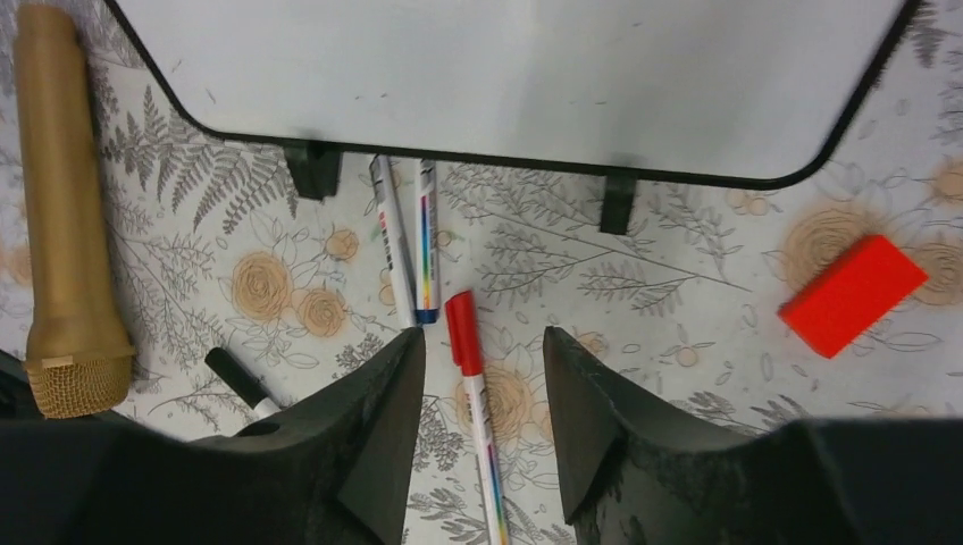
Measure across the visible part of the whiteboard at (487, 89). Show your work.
Actual size ≈ 29.1 cm
Edge pixels: (170, 89), (855, 89)
Size in the image = 855 - 170 = 685 px
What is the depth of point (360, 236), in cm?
26.5
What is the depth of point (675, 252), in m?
0.231
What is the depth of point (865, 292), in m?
0.203
